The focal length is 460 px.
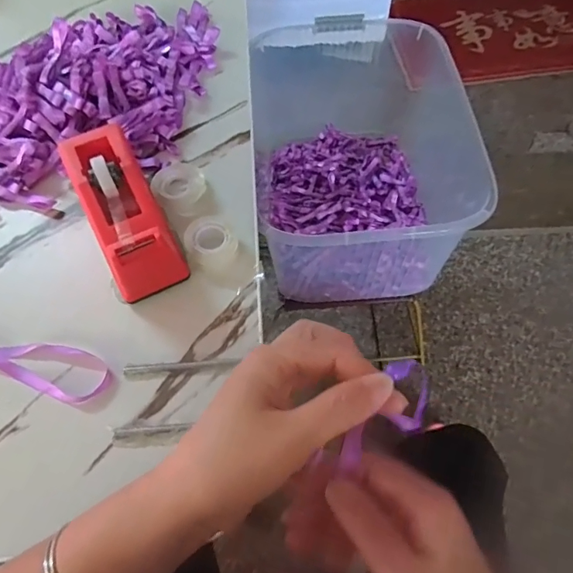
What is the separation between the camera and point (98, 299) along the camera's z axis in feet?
1.34

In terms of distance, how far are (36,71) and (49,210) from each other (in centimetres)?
15.2

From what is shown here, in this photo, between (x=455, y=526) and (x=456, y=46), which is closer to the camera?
(x=455, y=526)

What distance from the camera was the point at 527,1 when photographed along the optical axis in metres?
2.00

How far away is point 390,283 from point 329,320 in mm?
441

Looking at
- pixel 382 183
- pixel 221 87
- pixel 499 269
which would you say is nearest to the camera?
pixel 221 87

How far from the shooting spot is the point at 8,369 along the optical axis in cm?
37.5

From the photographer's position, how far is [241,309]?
403 mm

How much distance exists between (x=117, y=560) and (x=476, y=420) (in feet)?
3.44

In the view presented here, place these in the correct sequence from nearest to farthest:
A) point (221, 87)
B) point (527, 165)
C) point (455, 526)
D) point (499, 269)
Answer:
1. point (455, 526)
2. point (221, 87)
3. point (499, 269)
4. point (527, 165)

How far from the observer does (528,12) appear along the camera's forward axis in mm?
1950

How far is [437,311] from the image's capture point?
1.22 meters

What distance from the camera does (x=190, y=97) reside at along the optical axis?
1.752ft

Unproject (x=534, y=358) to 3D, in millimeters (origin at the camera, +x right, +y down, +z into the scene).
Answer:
(625, 181, 1152)

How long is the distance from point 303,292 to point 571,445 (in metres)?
0.76

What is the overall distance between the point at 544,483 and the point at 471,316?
0.41 metres

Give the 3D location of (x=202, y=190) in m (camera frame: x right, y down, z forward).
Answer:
(-0.084, -0.096, 0.455)

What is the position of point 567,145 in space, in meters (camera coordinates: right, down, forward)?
(0.955, -0.477, 1.551)

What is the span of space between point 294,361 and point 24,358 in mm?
274

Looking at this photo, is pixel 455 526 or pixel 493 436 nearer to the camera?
pixel 455 526

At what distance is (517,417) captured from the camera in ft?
3.57

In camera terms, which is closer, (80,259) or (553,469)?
(80,259)

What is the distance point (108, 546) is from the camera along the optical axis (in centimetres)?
19.6
